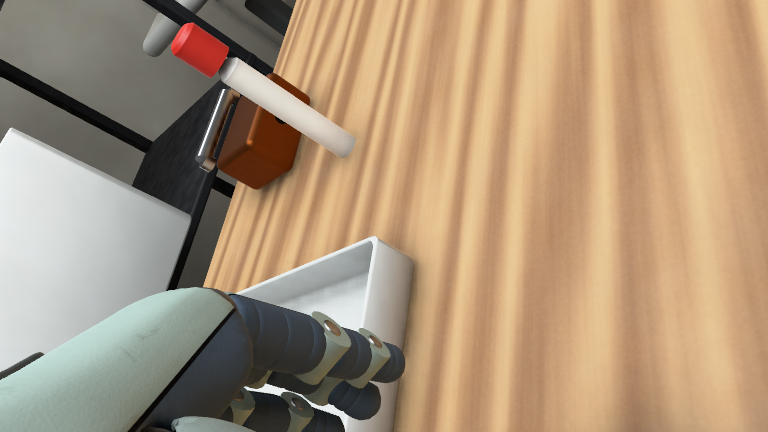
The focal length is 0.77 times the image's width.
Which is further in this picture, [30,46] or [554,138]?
[30,46]

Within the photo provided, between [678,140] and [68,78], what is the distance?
239.3cm

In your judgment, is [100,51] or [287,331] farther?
[100,51]

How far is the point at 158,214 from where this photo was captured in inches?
43.95

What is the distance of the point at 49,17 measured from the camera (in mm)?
2240

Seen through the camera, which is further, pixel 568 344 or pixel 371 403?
pixel 568 344

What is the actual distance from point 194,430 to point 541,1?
0.393 meters

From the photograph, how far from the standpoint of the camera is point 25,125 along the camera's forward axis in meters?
2.064

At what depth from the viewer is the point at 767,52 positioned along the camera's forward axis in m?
0.260

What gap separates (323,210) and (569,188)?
245 millimetres

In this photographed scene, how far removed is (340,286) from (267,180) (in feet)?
0.733

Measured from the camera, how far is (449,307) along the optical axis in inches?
13.24

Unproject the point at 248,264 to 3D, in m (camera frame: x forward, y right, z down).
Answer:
(0.570, -0.130, 0.046)

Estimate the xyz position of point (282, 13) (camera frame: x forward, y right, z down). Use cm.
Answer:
(184.7, -31.5, -62.8)

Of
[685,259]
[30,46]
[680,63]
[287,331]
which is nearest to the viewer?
[287,331]

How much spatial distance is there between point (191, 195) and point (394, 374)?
130.1 cm

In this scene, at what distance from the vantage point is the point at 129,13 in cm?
247.9

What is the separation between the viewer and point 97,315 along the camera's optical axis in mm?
989

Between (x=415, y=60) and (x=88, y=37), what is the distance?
224.0cm

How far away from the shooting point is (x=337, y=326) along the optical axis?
0.156m

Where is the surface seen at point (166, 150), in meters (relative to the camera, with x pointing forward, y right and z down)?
(1.805, -0.659, -0.198)

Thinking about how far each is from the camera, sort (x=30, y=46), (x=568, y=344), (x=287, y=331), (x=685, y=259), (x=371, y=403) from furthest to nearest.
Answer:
(x=30, y=46) > (x=568, y=344) > (x=685, y=259) > (x=371, y=403) > (x=287, y=331)

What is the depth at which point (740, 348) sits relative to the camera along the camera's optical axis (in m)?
0.214
